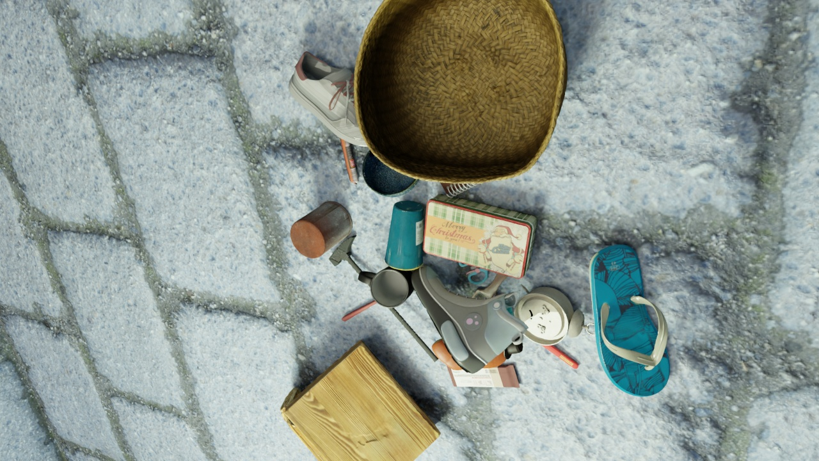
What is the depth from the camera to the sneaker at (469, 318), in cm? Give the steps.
Edges: (423, 265), (480, 369)
Physical size parallel to the image plane: about 22.4 cm
Size in pixels = sqrt((480 - 423)^2 + (369 - 265)^2) = 119 px
Focal length: about 590 px
Depth = focal length * physical size / size in pixels = 590 * 22.4 / 119 = 111.1 cm
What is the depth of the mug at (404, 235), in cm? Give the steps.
Edges: (406, 200), (403, 270)
Physical size parallel to the image plane: about 13.7 cm
Size in pixels = sqrt((406 - 403)^2 + (270 - 200)^2) = 70 px
Depth = focal length * physical size / size in pixels = 590 * 13.7 / 70 = 115.5 cm
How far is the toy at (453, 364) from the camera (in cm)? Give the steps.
Edges: (431, 348), (503, 362)
Physical size parallel to the image plane: about 14.7 cm
Size in pixels = sqrt((503 - 431)^2 + (362 - 348)^2) = 73 px
Depth = focal length * physical size / size in pixels = 590 * 14.7 / 73 = 118.8 cm
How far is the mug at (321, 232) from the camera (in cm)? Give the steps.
Edges: (295, 247), (348, 211)
Physical size parallel to the image plane: about 13.6 cm
Size in pixels = sqrt((348 - 295)^2 + (247 - 211)^2) = 64 px
Depth = focal length * physical size / size in pixels = 590 * 13.6 / 64 = 125.4 cm
